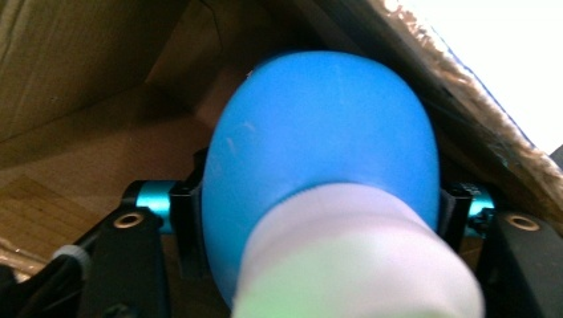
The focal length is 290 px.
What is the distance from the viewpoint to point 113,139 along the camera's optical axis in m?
0.126

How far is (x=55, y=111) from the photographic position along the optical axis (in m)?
0.103

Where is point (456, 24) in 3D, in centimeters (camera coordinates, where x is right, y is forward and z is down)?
(12.3, 20.2, -9.5)

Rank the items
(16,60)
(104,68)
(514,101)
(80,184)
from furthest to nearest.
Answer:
1. (514,101)
2. (104,68)
3. (80,184)
4. (16,60)

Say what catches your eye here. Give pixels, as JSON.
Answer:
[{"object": "white cap", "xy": [339, 237]}]

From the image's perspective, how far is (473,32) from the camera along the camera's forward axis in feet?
0.672

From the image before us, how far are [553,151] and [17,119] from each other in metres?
0.348

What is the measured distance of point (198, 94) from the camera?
8.18 inches

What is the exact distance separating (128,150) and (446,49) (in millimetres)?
125

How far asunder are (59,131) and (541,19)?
0.976 ft

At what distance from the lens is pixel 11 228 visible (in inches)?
2.81

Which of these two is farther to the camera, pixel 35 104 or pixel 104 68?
pixel 104 68

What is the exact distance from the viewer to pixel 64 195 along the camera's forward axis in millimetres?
88

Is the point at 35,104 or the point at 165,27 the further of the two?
the point at 165,27

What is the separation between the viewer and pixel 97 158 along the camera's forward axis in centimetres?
11.0

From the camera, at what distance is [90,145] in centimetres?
11.3

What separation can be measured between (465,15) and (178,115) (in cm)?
21.1

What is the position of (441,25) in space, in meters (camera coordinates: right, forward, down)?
(0.113, 0.202, -0.094)
